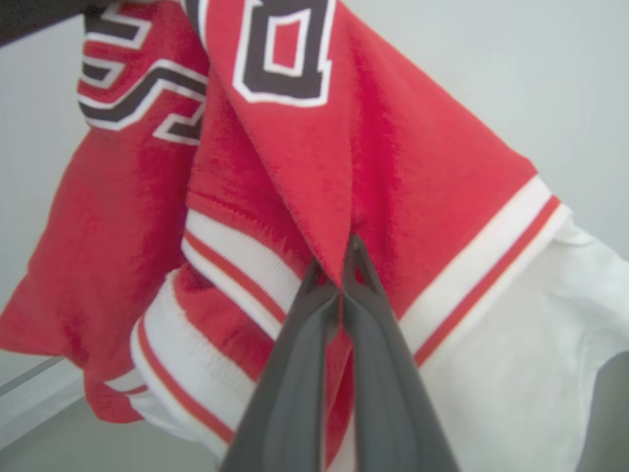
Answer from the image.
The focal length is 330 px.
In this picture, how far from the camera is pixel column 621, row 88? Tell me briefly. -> Close to 50.8 centimetres.
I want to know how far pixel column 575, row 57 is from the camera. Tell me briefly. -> Pixel column 575, row 57 sits about 54.2 centimetres away.
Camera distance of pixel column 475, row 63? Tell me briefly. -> It's roughly 62.0 centimetres from the lens.
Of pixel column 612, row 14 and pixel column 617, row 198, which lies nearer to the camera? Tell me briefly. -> Closer: pixel column 612, row 14
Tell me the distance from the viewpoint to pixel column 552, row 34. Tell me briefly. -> 55.5 centimetres or so.
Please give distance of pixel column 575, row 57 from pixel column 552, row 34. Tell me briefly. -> About 5.6 centimetres apart.
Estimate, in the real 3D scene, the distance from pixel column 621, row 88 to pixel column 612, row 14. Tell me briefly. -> It comes to 11.1 centimetres.
